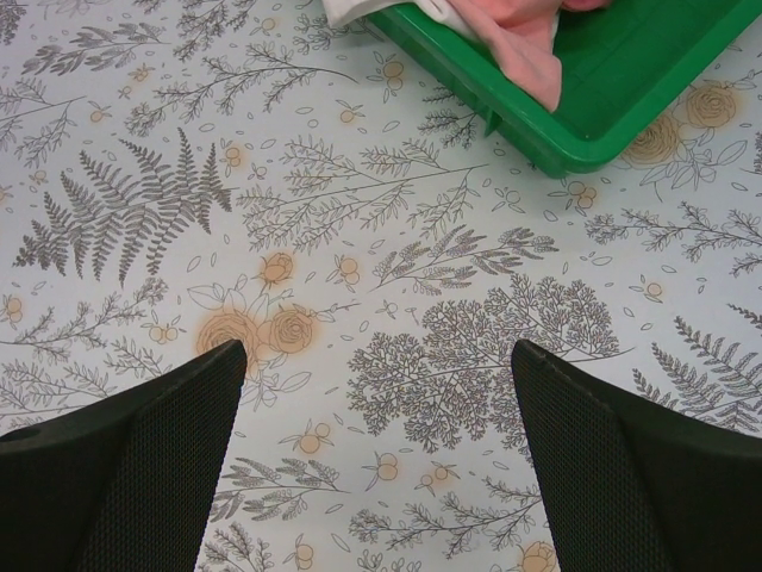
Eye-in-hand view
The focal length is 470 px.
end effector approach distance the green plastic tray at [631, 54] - 21.1 cm
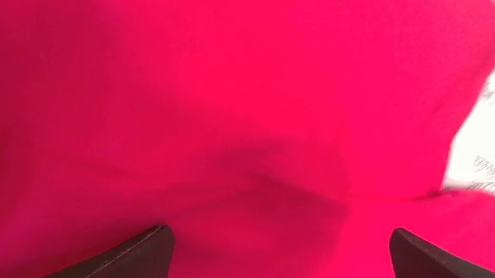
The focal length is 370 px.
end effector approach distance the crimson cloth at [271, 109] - 4.3 cm
